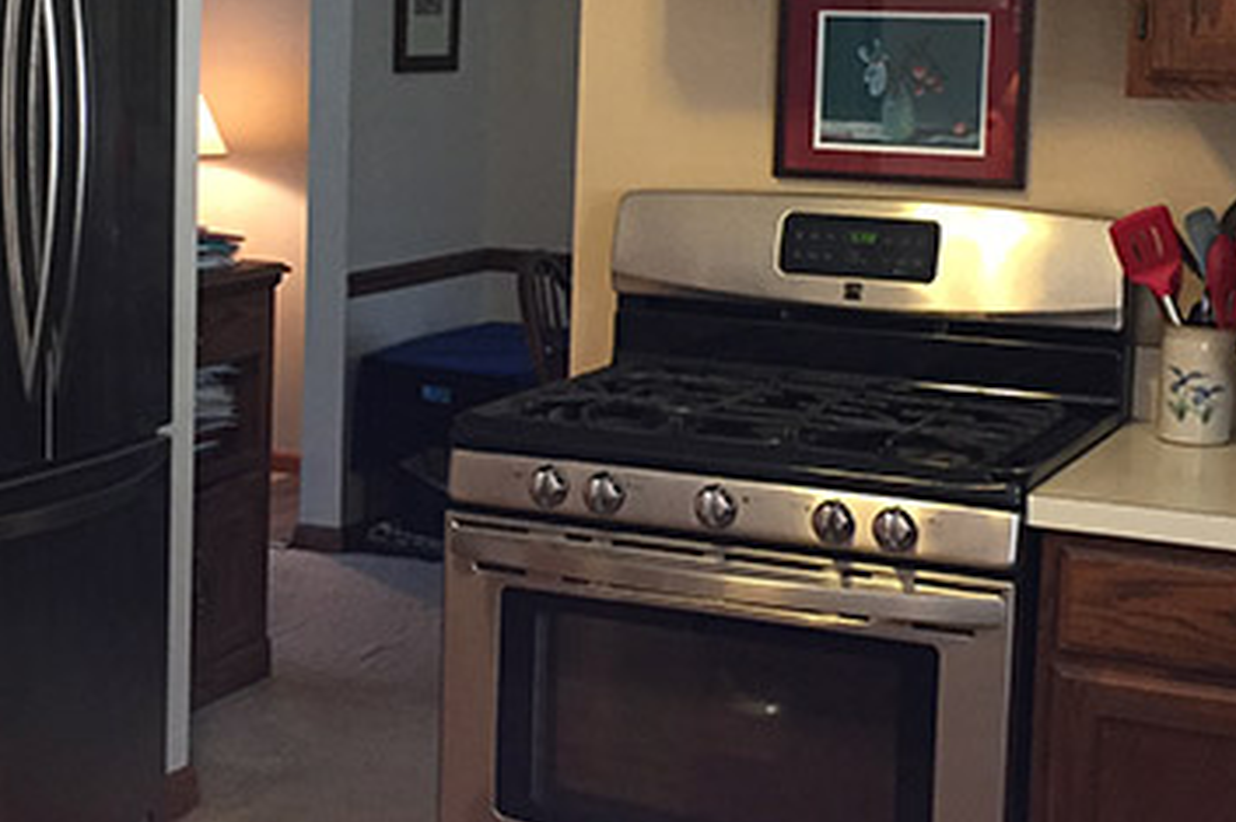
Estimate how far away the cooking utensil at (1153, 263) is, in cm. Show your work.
Opposite edges: (1136, 209), (1179, 323)
Actual size ≈ 16.9 cm
Size in pixels = √((1179 − 1136)² + (323 − 209)²) = 122 px
Focal length ≈ 2230 px
Depth = focal length × actual size / size in pixels = 2230 × 16.9 / 122 = 308.9 cm
